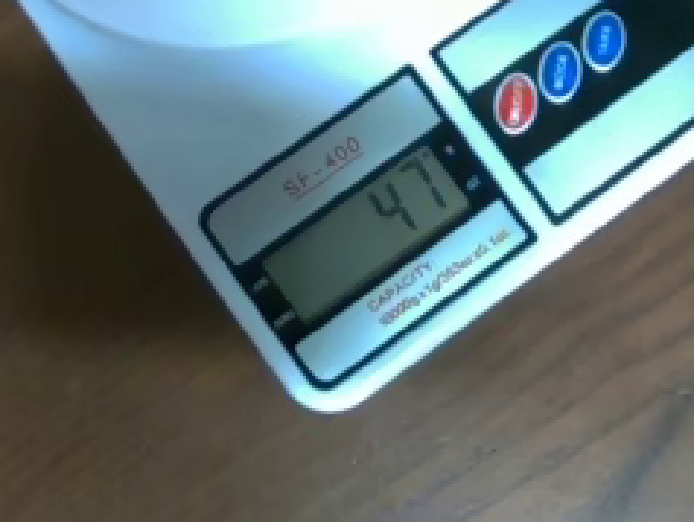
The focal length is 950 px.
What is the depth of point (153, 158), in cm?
24.2
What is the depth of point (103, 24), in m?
0.238
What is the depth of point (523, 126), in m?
0.244
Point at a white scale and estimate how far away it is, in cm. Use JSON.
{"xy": [400, 88], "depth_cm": 24.3}
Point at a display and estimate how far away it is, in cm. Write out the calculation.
Position in the image: (406, 205)
Edges: (284, 293), (448, 176)
Apparent size = sqrt((448 - 284)^2 + (293 - 176)^2) = 201 px
Physical size ≈ 5.1 cm
Depth = focal length * physical size / apparent size = 950 * 5.1 / 201 = 24.1 cm
